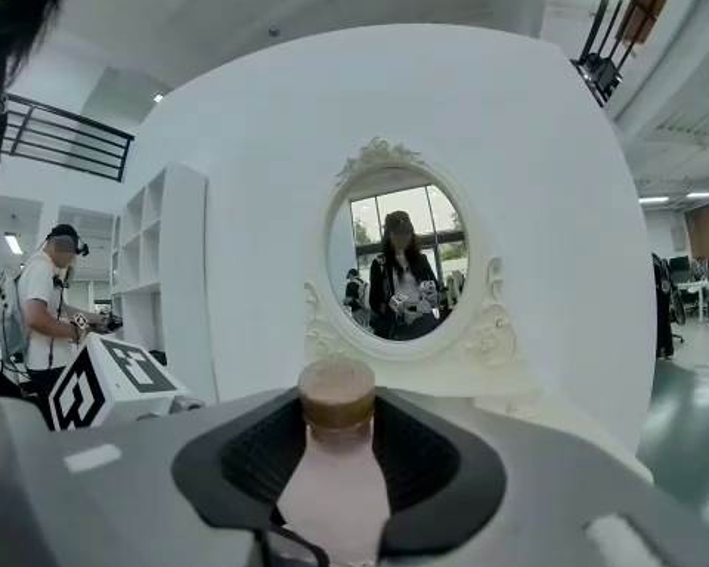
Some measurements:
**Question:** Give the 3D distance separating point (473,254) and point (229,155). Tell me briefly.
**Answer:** Roughly 120.8 centimetres in a straight line.

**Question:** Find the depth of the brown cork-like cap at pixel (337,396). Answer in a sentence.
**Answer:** I'd estimate 9.1 centimetres.

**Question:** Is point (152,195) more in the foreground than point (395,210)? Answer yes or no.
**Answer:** No.

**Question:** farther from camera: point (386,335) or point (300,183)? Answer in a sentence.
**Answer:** My answer is point (300,183).

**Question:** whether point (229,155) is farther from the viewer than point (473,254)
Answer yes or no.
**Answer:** Yes.

